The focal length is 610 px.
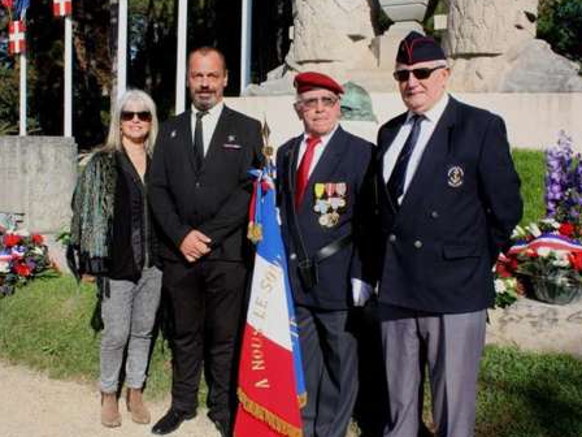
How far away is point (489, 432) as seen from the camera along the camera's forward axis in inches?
122

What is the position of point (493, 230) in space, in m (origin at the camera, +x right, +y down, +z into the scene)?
(0.83, 0.05, 2.53)

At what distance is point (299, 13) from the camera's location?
35.5ft

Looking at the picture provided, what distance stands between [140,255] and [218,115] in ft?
2.96

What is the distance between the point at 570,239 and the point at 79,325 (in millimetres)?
3651

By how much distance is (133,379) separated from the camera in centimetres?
352

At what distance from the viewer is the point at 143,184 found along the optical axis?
3435mm

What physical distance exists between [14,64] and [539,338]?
61.2 ft

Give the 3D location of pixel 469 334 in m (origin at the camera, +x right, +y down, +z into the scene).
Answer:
(0.75, 0.49, 2.57)

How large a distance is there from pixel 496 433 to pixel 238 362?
1.46m

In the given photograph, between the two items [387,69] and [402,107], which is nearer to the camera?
[402,107]

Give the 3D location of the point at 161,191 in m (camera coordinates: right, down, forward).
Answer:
(-0.70, -0.14, 3.25)

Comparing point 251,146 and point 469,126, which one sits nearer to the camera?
point 469,126

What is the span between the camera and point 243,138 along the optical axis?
10.7 feet

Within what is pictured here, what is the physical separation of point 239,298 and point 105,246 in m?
0.80

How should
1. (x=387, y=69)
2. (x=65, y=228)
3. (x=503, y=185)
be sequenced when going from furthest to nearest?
(x=387, y=69) → (x=65, y=228) → (x=503, y=185)

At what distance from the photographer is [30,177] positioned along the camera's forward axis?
6100 mm

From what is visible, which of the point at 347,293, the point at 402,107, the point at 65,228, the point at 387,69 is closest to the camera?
the point at 347,293

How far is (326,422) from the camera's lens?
3.05 metres

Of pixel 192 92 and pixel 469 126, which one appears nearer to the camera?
pixel 469 126

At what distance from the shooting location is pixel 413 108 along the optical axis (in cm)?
259

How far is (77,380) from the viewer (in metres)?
4.16

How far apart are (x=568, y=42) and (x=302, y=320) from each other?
45350 millimetres
